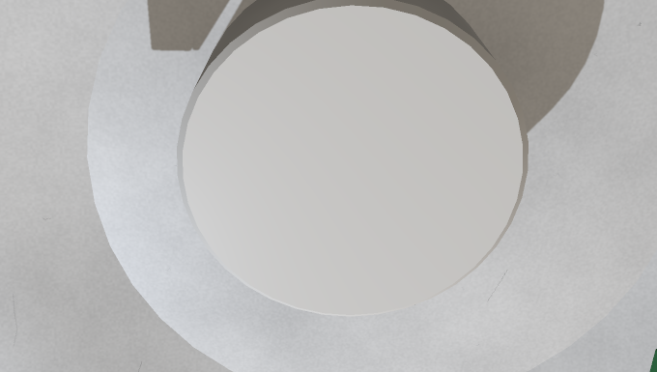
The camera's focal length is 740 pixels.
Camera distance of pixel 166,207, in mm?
In this image, the depth of pixel 166,207 is roughly 167 millimetres.

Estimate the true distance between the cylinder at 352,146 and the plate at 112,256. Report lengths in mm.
The actual distance between the cylinder at 352,146 and the plate at 112,256 is close to 73 millimetres.

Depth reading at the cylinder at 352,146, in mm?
Looking through the camera, the cylinder at 352,146 is about 130 millimetres away.

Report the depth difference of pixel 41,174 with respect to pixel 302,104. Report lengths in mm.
In this image, pixel 41,174 is behind pixel 302,104 by roughly 33 millimetres.

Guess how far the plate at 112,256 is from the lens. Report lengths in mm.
In this image, the depth of the plate at 112,256 is roughly 173 millimetres.

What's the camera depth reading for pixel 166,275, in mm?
As far as I can tell, pixel 166,275 is 175 millimetres from the camera.

